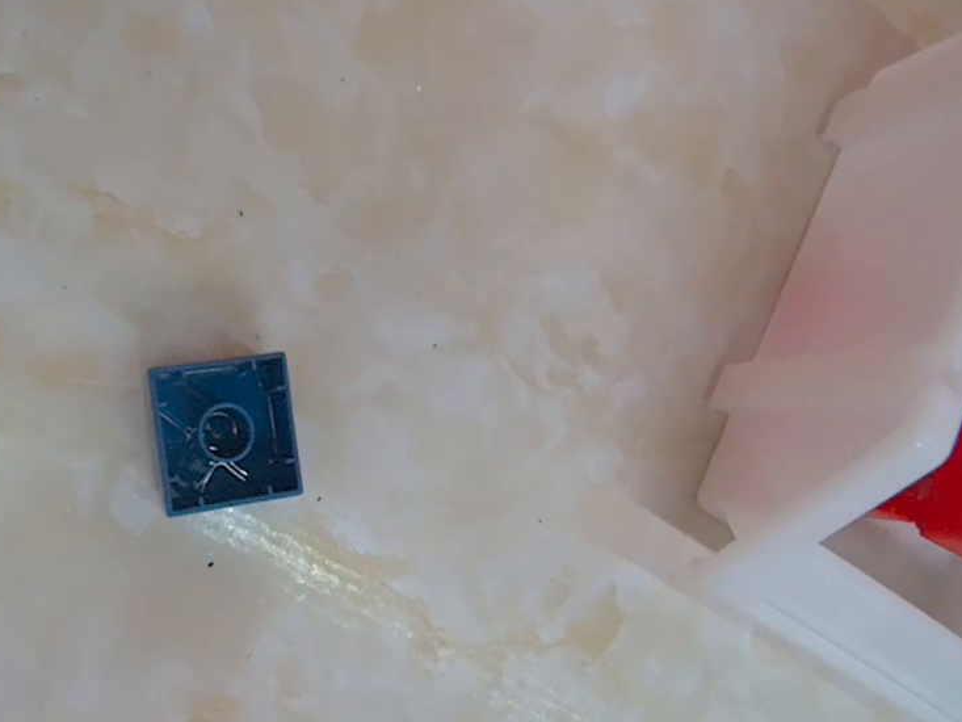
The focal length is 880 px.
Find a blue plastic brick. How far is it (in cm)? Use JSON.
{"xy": [219, 407], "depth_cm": 20.4}
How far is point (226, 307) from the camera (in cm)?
22.6
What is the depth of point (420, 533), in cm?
24.2
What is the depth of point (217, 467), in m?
0.205
